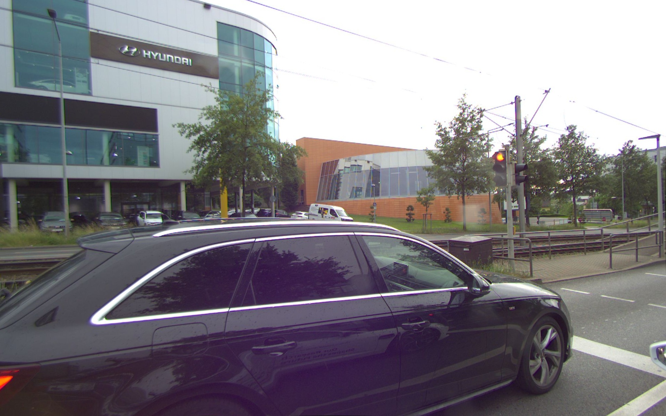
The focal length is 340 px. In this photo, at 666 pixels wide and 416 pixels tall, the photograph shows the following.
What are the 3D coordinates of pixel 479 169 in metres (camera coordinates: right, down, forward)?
(14.15, -3.94, 33.59)

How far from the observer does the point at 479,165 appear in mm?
34042

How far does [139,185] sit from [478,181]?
43.4m

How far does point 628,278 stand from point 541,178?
37368 millimetres

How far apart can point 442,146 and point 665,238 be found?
23055 millimetres

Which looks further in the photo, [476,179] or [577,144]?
[577,144]

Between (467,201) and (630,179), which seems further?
(630,179)

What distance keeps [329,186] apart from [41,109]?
155ft

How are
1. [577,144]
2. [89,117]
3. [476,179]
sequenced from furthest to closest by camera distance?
[577,144], [476,179], [89,117]

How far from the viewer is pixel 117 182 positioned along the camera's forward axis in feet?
122

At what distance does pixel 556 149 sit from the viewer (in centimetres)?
4894

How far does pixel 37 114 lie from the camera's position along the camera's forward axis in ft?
86.6

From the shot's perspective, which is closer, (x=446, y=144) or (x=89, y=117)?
(x=89, y=117)

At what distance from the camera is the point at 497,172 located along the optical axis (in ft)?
27.0

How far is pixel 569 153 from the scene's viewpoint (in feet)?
154

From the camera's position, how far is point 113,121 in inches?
1147

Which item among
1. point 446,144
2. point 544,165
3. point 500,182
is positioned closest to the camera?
point 500,182

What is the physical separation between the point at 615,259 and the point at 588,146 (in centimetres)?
4664

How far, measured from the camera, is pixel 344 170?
196ft

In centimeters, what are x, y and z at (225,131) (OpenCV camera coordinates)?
(-755, -524, 2343)

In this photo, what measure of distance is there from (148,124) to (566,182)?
169 feet

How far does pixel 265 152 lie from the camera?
25427 millimetres

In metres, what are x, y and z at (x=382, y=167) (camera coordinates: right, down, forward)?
(7.80, -6.86, 56.26)
